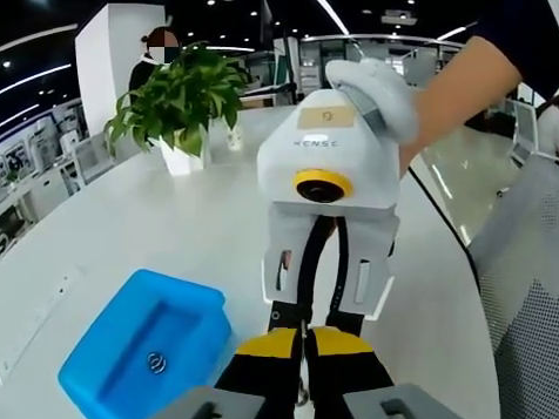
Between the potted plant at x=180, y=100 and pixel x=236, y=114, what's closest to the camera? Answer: The potted plant at x=180, y=100.
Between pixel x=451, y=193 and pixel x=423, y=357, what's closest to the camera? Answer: Pixel x=423, y=357.
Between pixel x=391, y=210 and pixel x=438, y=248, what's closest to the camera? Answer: Pixel x=391, y=210.
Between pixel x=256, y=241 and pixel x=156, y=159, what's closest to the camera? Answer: Pixel x=256, y=241.
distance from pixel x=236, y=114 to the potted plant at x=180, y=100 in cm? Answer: About 19.4 cm.
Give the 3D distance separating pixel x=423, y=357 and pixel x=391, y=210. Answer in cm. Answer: About 14.5 cm.
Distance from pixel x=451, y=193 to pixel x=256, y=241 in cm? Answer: About 223.7 cm.
